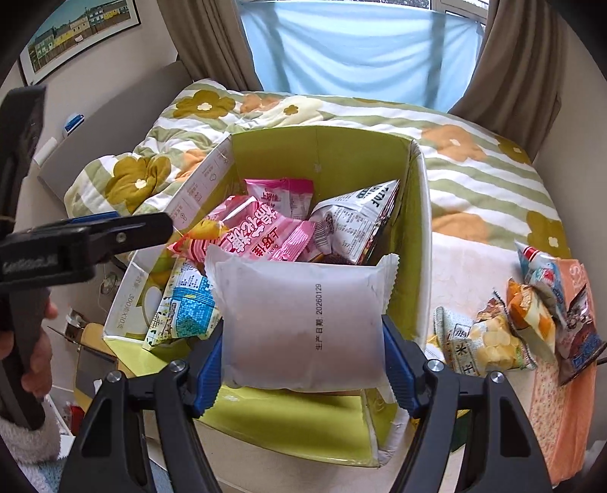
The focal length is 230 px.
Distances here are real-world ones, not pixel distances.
how far apart the spot at 226,310 and the spot at 191,329
~10.9 centimetres
Which is the more faraway one, the spot at 226,310 or the spot at 202,322?
the spot at 202,322
From where this photo was taken, how far away is the spot at 301,440?
~11.1 centimetres
between the spot at 379,203 and the spot at 191,329 which is further from camera
the spot at 379,203
How far from the spot at 301,440 is the spot at 202,322?
~13.2 centimetres
How far from the camera would you say the spot at 203,326 is?
~19.0 centimetres
